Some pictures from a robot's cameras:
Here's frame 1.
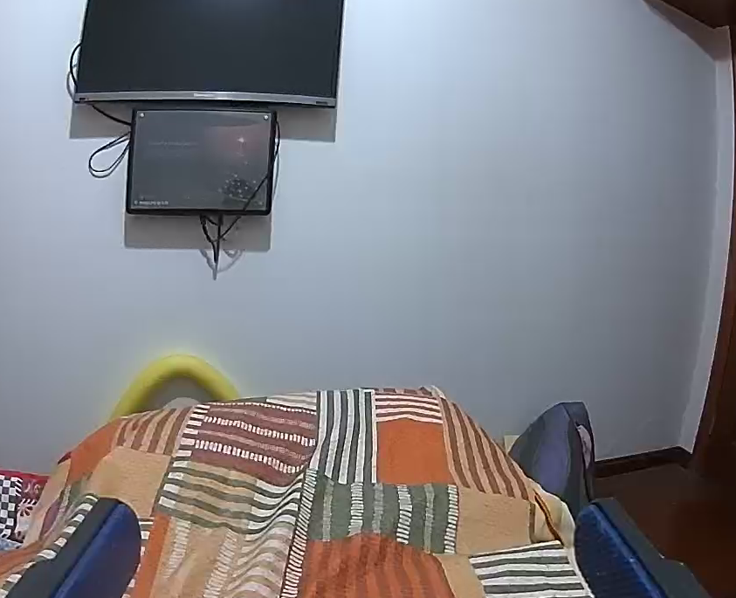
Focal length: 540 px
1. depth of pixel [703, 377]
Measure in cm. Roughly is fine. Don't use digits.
two hundred seven centimetres
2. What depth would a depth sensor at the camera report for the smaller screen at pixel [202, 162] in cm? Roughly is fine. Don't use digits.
one hundred thirty-five centimetres
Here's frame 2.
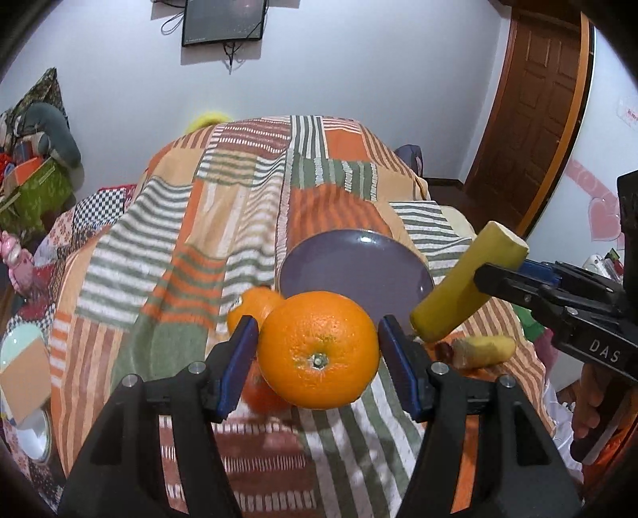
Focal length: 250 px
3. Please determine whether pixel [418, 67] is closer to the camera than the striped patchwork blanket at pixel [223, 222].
nope
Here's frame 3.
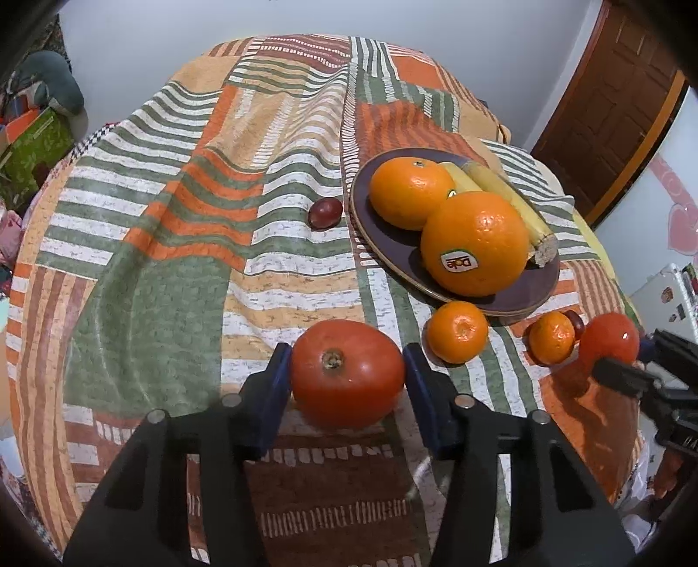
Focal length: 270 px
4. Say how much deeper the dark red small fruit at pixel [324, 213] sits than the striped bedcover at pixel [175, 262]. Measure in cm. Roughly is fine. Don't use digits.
four centimetres
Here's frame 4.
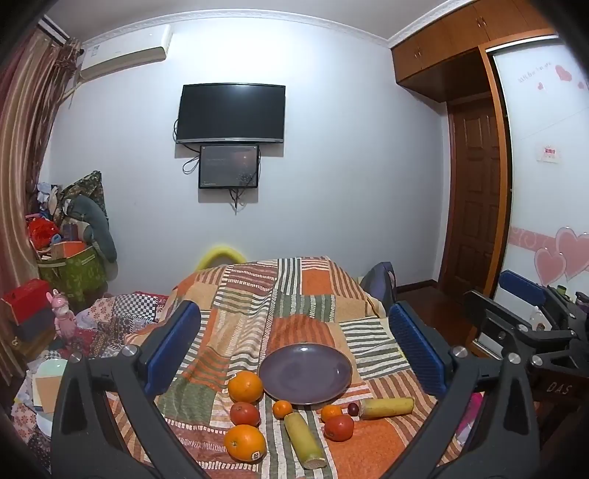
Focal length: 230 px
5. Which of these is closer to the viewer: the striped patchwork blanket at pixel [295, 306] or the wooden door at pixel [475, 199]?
the striped patchwork blanket
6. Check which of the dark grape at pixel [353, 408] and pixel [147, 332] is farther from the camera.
pixel [147, 332]
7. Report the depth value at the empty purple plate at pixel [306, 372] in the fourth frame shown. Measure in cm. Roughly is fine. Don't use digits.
forty-two centimetres
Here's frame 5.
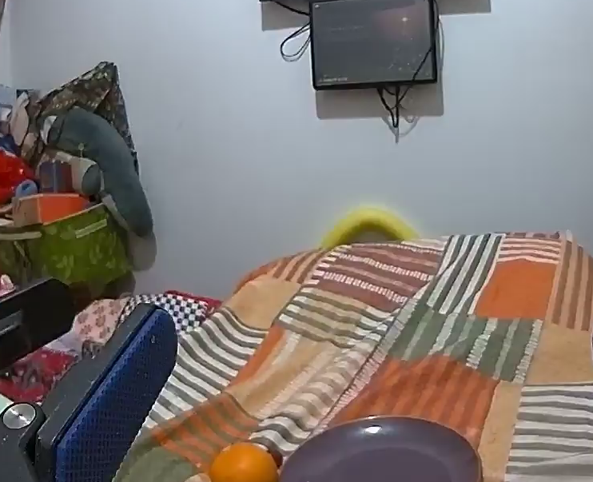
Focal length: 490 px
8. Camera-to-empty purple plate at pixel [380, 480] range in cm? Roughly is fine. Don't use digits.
forty-five centimetres
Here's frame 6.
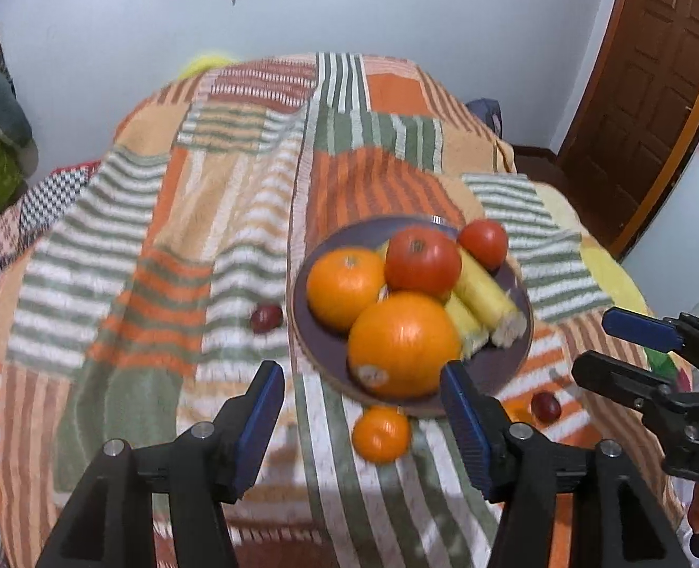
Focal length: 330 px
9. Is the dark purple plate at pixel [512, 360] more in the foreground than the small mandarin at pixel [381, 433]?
nope
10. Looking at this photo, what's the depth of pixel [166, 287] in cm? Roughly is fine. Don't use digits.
twenty-five centimetres
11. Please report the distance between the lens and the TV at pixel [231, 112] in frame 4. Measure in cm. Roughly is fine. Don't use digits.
one hundred thirty centimetres
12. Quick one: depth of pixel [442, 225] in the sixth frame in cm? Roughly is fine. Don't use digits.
thirty centimetres
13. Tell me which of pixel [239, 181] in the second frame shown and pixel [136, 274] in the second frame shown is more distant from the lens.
pixel [239, 181] in the second frame shown
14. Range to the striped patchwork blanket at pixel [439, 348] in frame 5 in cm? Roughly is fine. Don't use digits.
sixty-eight centimetres
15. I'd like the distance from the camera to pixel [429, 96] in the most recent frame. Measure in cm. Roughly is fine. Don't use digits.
fifty-five centimetres
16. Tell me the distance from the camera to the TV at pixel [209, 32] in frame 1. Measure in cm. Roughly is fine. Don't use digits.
one hundred thirty centimetres
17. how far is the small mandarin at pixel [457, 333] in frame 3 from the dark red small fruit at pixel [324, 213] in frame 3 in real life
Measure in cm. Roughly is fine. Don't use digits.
eleven centimetres
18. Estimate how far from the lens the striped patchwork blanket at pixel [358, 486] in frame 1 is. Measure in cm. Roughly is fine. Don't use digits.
seventy-one centimetres
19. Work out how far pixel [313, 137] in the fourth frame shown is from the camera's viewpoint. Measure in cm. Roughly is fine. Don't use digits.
one hundred fifty-five centimetres
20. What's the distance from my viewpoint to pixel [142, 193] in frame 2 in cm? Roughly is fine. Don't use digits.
thirty-three centimetres
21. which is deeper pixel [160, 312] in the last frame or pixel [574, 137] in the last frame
pixel [574, 137] in the last frame
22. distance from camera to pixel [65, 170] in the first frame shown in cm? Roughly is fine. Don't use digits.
one hundred thirty-two centimetres
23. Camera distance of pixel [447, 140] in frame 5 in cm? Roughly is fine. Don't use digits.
one hundred fifty centimetres
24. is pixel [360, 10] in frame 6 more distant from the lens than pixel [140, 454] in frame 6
yep
